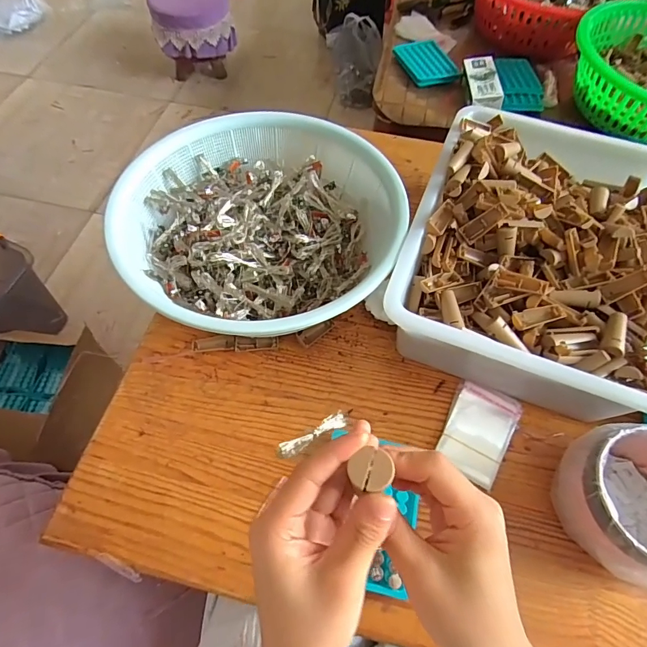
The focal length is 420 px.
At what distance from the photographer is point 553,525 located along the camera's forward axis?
41.0 centimetres

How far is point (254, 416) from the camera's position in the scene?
1.514 feet

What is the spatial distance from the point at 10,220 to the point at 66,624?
1.29 meters

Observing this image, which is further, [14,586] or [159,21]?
[159,21]

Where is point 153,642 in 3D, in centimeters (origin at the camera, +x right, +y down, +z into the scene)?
(-17.6, 33.1, 43.3)

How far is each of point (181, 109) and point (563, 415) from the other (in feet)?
5.17

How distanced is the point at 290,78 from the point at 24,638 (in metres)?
1.75

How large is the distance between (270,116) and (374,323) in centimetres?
30.7

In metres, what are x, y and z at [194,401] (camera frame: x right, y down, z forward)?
(-0.145, 0.088, 0.468)

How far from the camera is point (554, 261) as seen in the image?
1.462ft

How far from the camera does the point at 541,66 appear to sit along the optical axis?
2.763 ft

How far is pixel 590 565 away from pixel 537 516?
0.06 m

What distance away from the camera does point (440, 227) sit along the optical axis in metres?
0.46

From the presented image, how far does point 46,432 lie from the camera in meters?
0.75

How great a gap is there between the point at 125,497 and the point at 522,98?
90.7 centimetres

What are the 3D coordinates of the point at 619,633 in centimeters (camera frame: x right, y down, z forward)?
(26.0, 27.3, 36.7)

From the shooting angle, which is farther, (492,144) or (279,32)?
(279,32)

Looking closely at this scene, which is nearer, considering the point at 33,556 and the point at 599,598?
the point at 599,598

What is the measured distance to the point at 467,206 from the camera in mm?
485

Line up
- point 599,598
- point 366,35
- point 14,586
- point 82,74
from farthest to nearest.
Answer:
point 82,74, point 366,35, point 14,586, point 599,598

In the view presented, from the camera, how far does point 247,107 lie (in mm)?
1549

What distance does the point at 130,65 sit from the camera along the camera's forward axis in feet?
5.23

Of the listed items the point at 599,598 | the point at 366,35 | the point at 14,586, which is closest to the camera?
the point at 599,598
